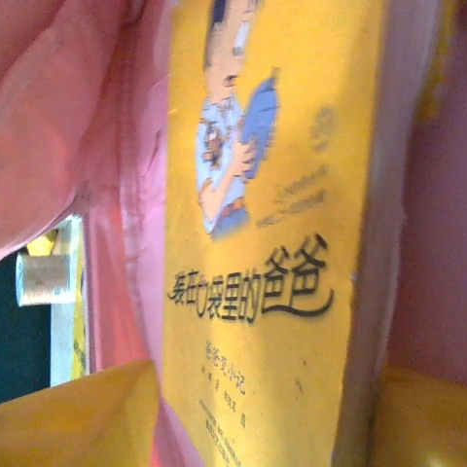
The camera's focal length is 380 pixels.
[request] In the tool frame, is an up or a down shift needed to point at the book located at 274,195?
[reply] Up.
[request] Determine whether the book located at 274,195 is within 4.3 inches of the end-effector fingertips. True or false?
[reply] True.
